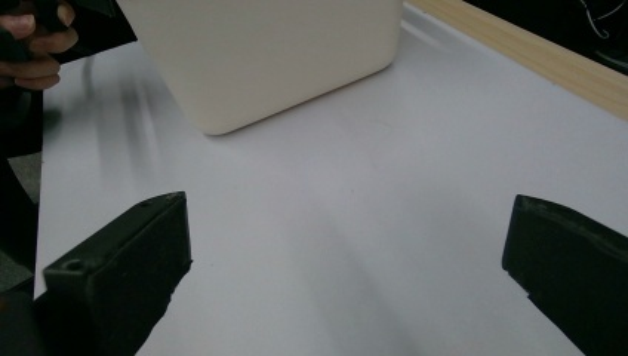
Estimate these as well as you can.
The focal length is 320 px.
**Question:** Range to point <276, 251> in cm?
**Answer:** 24.5 cm

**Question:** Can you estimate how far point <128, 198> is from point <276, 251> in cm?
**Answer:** 15.8 cm

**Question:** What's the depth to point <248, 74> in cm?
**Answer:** 28.6 cm

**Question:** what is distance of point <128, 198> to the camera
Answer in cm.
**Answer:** 29.8 cm

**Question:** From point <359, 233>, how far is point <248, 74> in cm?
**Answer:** 16.8 cm

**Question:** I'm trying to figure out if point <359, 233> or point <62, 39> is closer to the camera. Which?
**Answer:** Point <359, 233>

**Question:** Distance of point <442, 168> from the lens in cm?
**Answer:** 27.5 cm

